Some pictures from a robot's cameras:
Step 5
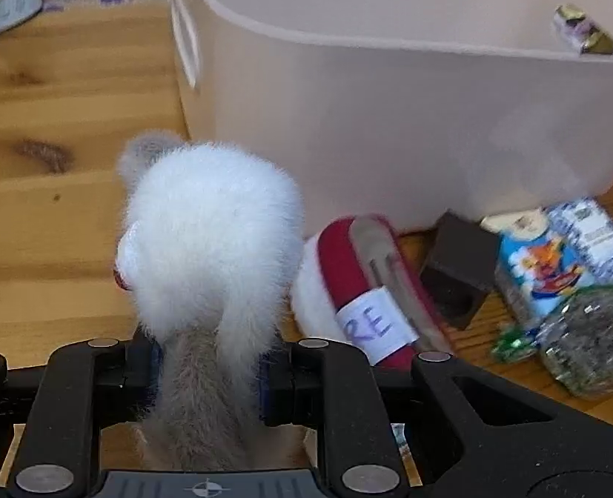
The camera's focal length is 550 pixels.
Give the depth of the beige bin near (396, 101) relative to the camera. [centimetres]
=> 20.2
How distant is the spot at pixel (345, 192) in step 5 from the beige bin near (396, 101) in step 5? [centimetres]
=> 5.2
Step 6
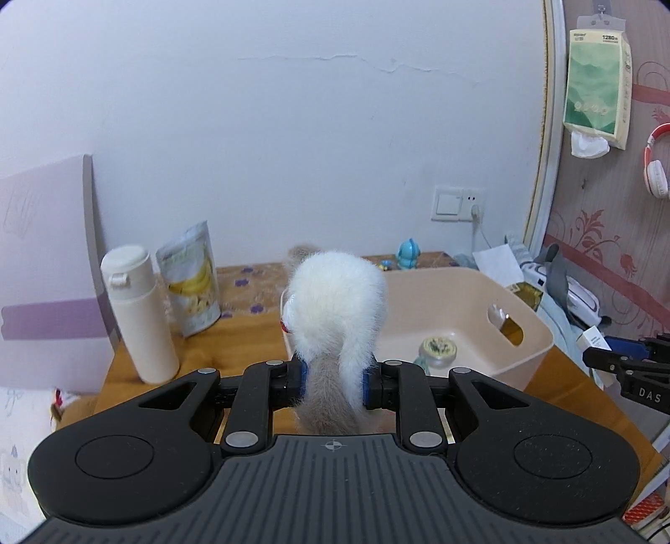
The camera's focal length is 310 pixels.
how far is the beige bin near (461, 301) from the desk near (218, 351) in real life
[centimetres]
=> 37.8
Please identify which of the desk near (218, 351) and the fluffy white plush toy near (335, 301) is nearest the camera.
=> fluffy white plush toy
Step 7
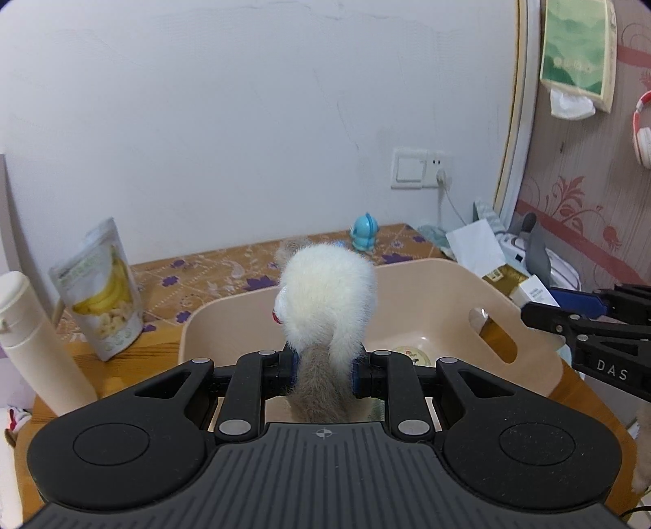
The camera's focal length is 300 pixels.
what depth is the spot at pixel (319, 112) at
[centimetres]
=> 50.6
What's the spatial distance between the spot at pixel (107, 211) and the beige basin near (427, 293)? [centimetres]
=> 54.2
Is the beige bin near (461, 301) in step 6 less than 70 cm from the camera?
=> Yes
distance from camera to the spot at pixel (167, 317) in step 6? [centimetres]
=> 49.6
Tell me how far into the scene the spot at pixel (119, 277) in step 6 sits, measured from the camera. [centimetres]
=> 28.0
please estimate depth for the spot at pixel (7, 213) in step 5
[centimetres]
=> 25.7
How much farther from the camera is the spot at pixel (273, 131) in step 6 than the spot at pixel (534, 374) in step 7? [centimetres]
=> 35.2
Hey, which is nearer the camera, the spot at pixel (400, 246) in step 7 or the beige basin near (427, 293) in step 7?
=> beige basin near (427, 293) in step 7
